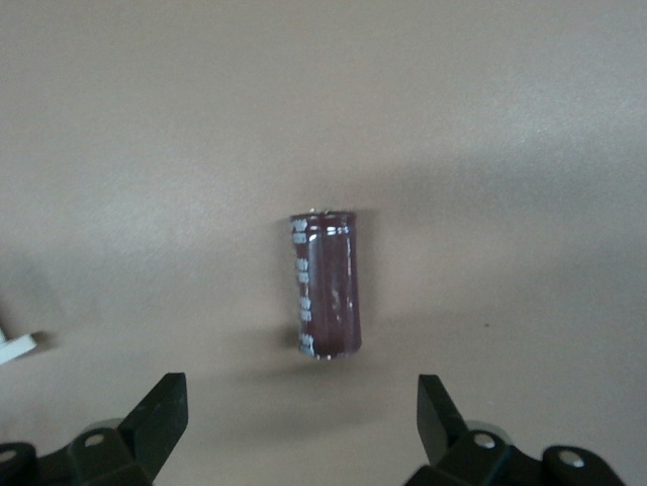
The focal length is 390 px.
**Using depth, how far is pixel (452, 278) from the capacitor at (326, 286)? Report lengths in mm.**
About 66mm apart.

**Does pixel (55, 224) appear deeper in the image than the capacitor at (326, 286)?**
yes

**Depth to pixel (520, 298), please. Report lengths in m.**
0.187m, roughly.

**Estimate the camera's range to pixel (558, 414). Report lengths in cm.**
It's roughly 19.3cm from the lens.

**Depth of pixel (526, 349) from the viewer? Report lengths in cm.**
It's 19.0cm away.

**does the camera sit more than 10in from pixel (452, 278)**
no

